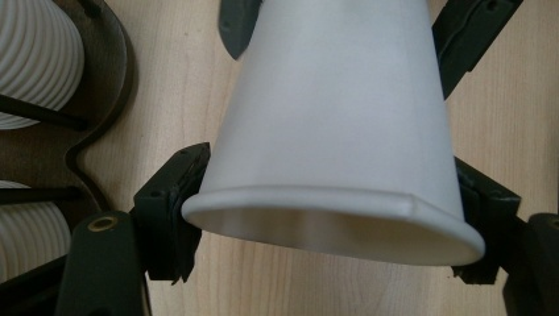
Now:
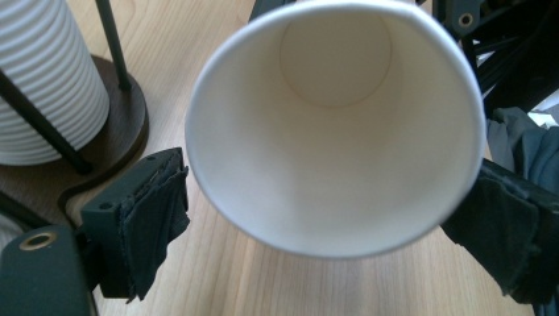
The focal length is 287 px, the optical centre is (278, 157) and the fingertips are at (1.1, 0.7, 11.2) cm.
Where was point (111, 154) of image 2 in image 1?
[103, 102]
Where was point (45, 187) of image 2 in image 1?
[49, 149]
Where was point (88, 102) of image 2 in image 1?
[53, 51]
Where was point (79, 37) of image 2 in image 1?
out of view
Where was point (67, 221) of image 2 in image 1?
[82, 180]
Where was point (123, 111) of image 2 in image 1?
[100, 45]
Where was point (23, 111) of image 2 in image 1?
out of view
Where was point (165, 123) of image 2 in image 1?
[153, 51]
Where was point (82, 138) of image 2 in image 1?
[61, 97]
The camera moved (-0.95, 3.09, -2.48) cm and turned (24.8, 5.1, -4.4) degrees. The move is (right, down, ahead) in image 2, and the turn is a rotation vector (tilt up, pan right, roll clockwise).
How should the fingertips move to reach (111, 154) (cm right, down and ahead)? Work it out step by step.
In image 1: (103, 102)
Lens distortion: small
Without the rotation = (103, 102) rotated by (-24.8, -5.1, 4.4) degrees = (66, 213)
Disparity in y = 213 - 154 = 59 px
Pixels from centre = 213 - 157 = 56 px
Depth = (focal length · move down - pixels from centre · move ahead) / disparity = (287 · 3.09 - 56 · (-2.48)) / 59 = (886.83 - (-138.88)) / 59 = 1025.71 / 59 = 17.4 cm
Right of the camera = (x - centre x) · depth / focal length = (111 - 278) · 17.4 / 287 = -10.1 cm
Down from the camera = (y - centre y) · depth / focal length = (154 - 157) · 17.4 / 287 = -0.2 cm
Offset = (right, down, depth) - fingertips = (-10.1, -0.2, 17.4) - (1.1, 0.7, 11.2) = (-11.2, -0.9, 6.2) cm
Between the fingers? no
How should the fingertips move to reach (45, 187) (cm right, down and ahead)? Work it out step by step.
In image 1: (49, 149)
Lens distortion: small
Without the rotation = (49, 149) rotated by (-24.8, -5.1, 4.4) degrees = (-20, 262)
Disparity in y = 262 - 187 = 75 px
Pixels from centre = 262 - 157 = 105 px
Depth = (focal length · move down - pixels from centre · move ahead) / disparity = (287 · 3.09 - 105 · (-2.48)) / 75 = (886.83 - (-260.4)) / 75 = 1147.23 / 75 = 15.3 cm
Right of the camera ≈ -12.6 cm
Down from the camera ≈ 1.6 cm
Offset = (right, down, depth) - fingertips = (-12.6, 1.6, 15.3) - (1.1, 0.7, 11.2) = (-13.7, 0.9, 4.1) cm
Between the fingers? no
